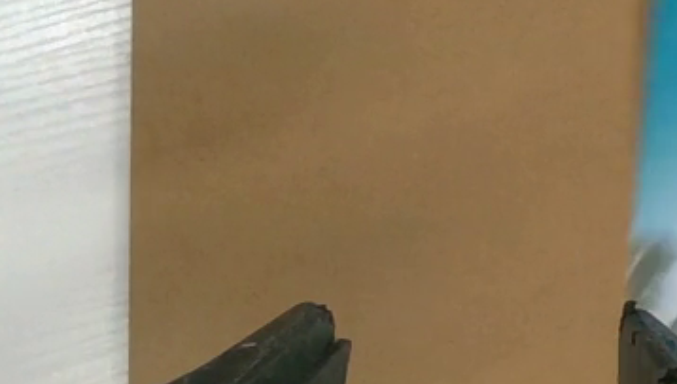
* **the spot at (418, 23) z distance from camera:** 29 centimetres
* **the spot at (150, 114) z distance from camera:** 29 centimetres
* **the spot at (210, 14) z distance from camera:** 28 centimetres
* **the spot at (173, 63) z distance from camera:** 28 centimetres
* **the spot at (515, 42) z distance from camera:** 30 centimetres
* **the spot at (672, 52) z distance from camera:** 31 centimetres
